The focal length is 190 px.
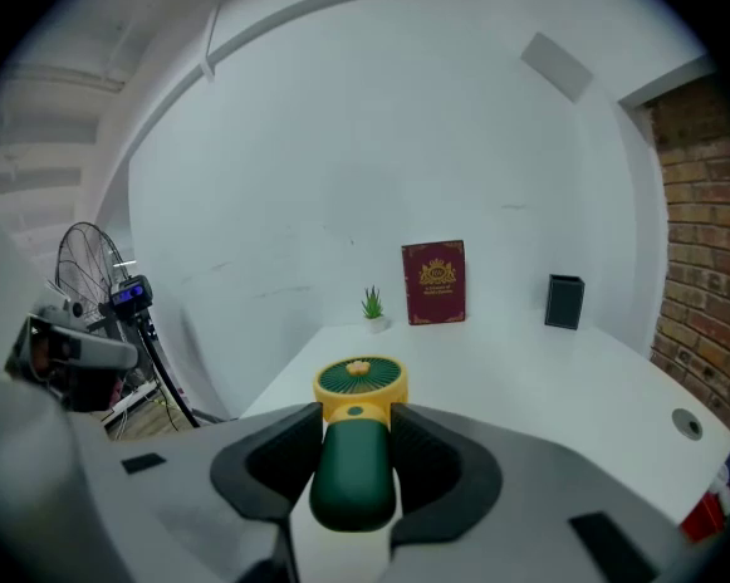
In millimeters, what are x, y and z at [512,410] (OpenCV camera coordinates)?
(208, 163, 198)

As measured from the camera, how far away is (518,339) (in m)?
0.35

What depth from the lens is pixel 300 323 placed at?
64.2cm

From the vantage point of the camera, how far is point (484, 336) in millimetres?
402

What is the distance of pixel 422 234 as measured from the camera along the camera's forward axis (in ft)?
1.65

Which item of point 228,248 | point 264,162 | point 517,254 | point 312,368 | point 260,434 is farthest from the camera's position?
point 228,248

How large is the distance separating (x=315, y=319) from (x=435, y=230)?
465mm

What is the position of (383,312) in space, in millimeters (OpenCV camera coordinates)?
(58, 63, 573)

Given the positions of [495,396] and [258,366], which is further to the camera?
[258,366]

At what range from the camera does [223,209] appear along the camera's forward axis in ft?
1.96

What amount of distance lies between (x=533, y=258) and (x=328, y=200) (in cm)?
62.1

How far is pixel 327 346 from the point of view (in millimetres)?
485

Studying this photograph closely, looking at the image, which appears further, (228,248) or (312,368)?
(228,248)

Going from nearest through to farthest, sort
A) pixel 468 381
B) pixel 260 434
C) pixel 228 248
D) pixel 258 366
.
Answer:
1. pixel 260 434
2. pixel 468 381
3. pixel 228 248
4. pixel 258 366

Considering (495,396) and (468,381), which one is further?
(468,381)

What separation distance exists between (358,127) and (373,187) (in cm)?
19.6

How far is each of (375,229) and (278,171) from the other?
375 mm

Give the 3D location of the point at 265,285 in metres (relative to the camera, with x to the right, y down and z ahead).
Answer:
(-0.357, -0.023, 0.636)

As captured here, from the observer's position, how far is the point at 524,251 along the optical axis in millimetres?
448

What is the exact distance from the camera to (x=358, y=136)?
1.539 feet

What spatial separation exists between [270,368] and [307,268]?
0.48 metres

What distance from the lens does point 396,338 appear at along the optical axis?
471 millimetres

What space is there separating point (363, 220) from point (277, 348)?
0.58 metres
